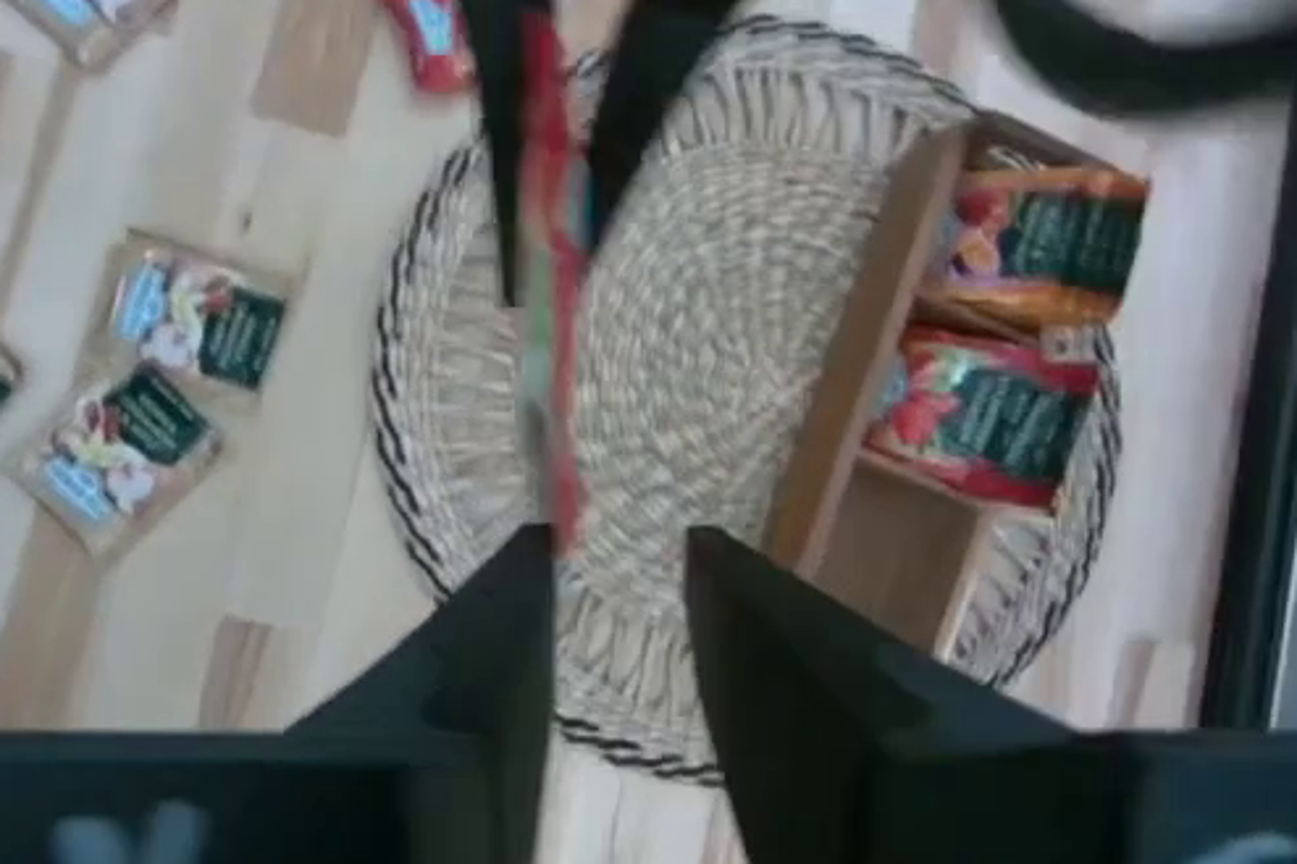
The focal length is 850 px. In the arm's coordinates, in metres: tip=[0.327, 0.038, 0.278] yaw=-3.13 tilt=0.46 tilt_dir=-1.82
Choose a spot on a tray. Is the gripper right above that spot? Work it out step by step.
Tray: pixel (862, 368)
Going straight down, the gripper lands at: (482, 498)
Gap right in the image ≈ 0.164 m
Gap up in the image ≈ 0.058 m
Image right, in the arm's axes = (cos(yaw), sin(yaw)) = (cos(-3.13), sin(-3.13)) = (-1.000, -0.012)
Image up, in the arm's axes = (-sin(yaw), cos(yaw)) = (0.012, -1.000)
Move = gap right × image right + gap up × image up = 0.164 × (-1.000, -0.012) + 0.058 × (0.012, -1.000) = (-0.163, -0.060) m
Target = tip + move = (0.327, 0.038) + (-0.163, -0.060) = (0.164, -0.022) m
Length of the move = √((-0.163)² + (-0.060)²) = 0.174 m
Lined up (within 0.02 m)? 0.174 ≥ 0.02, so no
